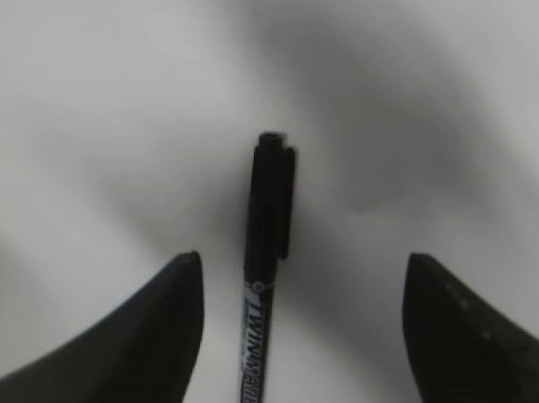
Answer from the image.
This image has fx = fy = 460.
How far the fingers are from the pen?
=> 1.7 inches
